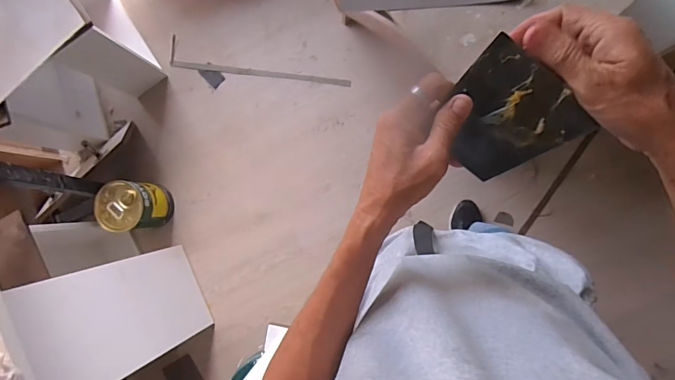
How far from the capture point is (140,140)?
1.51m

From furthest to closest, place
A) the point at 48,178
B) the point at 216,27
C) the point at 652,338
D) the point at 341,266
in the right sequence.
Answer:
the point at 216,27 → the point at 652,338 → the point at 48,178 → the point at 341,266

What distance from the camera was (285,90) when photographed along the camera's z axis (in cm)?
149.5

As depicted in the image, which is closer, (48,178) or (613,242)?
(48,178)

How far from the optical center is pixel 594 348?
0.36m

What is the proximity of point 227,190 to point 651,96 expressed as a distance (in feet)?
4.52

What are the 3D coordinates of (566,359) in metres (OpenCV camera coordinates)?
(0.132, 0.097, 0.236)

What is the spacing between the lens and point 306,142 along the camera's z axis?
148.5 cm

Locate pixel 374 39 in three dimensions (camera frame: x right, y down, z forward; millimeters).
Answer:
(134, -542, 1480)

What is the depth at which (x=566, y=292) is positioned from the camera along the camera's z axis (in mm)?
387

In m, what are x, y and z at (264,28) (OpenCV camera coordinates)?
(-0.272, -0.600, 1.531)

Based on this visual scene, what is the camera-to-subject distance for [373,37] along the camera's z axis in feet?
4.85

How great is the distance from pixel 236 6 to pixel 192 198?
2.452 feet

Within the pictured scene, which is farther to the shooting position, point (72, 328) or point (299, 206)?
point (299, 206)

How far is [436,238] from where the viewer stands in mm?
546

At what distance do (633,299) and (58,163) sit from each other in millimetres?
2116

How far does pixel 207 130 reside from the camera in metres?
1.53

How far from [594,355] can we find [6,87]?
1454mm

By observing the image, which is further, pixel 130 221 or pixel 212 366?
pixel 212 366

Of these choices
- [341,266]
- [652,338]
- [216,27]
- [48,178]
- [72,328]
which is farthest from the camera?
[216,27]

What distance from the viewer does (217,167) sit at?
1518 millimetres

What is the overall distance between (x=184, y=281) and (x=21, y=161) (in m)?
0.74

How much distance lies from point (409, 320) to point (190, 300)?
1236mm
